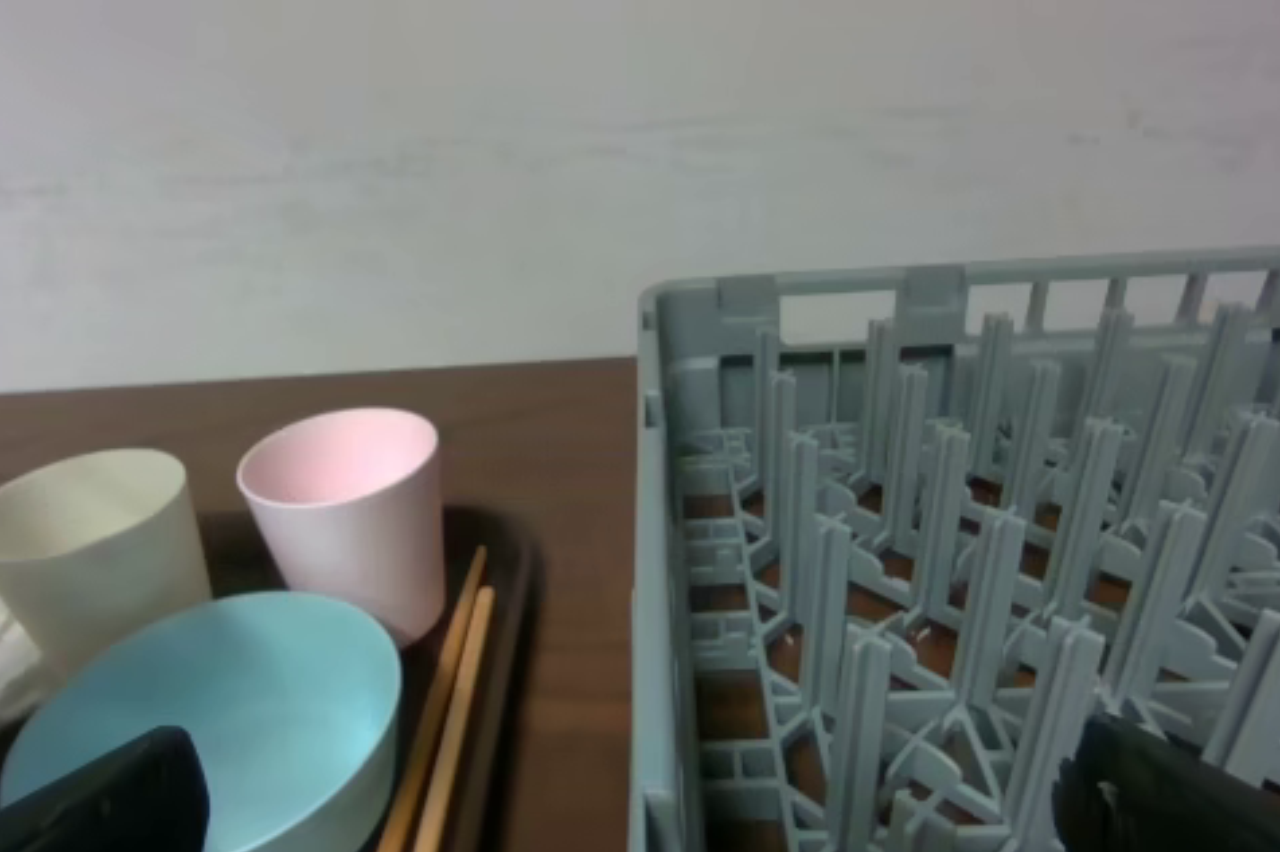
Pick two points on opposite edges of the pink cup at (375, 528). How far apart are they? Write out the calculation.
Actual size ≈ 6.6 cm
Opposite edges: (264, 534), (439, 525)
Size in the image = sqrt((439 - 264)^2 + (534 - 525)^2) = 175 px
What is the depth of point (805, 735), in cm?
30.2
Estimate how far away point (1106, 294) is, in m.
0.440
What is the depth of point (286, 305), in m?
0.616
